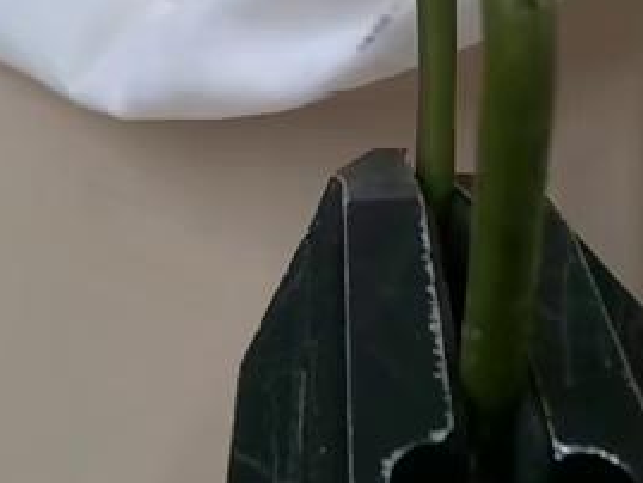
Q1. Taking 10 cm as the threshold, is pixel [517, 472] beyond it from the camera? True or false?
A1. false

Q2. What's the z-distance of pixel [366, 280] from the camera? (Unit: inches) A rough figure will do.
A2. 3 in

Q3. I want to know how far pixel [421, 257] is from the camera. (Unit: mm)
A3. 71 mm

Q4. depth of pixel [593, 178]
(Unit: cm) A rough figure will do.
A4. 15 cm

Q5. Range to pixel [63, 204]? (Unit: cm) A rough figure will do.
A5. 20 cm

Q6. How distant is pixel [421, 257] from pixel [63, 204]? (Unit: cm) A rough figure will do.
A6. 14 cm

